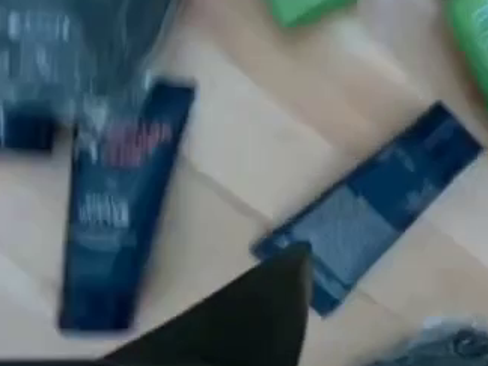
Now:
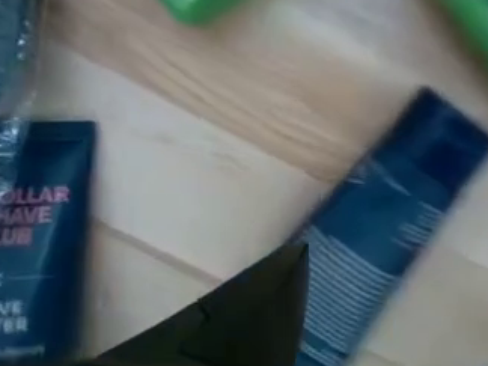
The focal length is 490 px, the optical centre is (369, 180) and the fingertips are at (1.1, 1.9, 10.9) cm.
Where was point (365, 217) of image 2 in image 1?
[383, 185]
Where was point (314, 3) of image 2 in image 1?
[368, 31]
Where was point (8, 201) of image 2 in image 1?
[127, 131]
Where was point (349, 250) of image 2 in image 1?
[370, 207]
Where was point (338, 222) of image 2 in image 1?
[365, 185]
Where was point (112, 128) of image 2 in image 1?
[207, 95]
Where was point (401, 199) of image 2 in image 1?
[412, 177]
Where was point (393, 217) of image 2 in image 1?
[404, 189]
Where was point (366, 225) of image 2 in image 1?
[383, 191]
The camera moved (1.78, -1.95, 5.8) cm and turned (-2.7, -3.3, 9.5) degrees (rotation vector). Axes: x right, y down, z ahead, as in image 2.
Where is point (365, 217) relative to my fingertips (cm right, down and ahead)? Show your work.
Match in image 1: (383, 185)
Lens distortion: small
Without the rotation = (383, 185) rotated by (2.7, 3.3, -9.5) degrees = (410, 157)
Disparity in y = 157 − 217 = -60 px
Pixels from centre = 157 − 180 = -23 px
Depth = (focal length × move down − pixels from centre × move ahead) ÷ disparity = (490 × (-1.95) − (-23) × 5.8) ÷ (-60) = (-955.5 − (-133.4)) ÷ (-60) = -822.1 ÷ (-60) = 13.7 cm
Right of the camera = (x − centre x) × depth ÷ focal length = (365 − 369) × 13.7 ÷ 490 = -0.1 cm
Down from the camera = (y − centre y) × depth ÷ focal length = (217 − 180) × 13.7 ÷ 490 = 1.0 cm
From the fingertips = (right, down, depth) − fingertips = (-0.1, 1.0, 13.7) − (1.1, 1.9, 10.9) = (-1.2, -0.9, 2.8) cm
Would the fingertips close on that exact spot? no
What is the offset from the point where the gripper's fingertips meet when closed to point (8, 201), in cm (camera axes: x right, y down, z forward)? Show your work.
Match in image 1: (127, 131)
Lens distortion: small
Without the rotation = (127, 131) rotated by (2.7, 3.3, -9.5) degrees = (154, 147)
Disparity in x = 154 − 8 = 146 px
Pixels from centre = 154 − 369 = -215 px
Depth = (focal length × move right − pixels from centre × move ahead) ÷ disparity = (490 × 1.78 − (-215) × 5.8) ÷ 146 = (872.2 − (-1247)) ÷ 146 = 2119.2 ÷ 146 = 14.5 cm
Right of the camera = (x − centre x) × depth ÷ focal length = (8 − 369) × 14.5 ÷ 490 = -10.7 cm
Down from the camera = (y − centre y) × depth ÷ focal length = (201 − 180) × 14.5 ÷ 490 = 0.6 cm
From the fingertips = (right, down, depth) − fingertips = (-10.7, 0.6, 14.5) − (1.1, 1.9, 10.9) = (-11.8, -1.3, 3.6) cm
Would the fingertips close on that exact spot? no
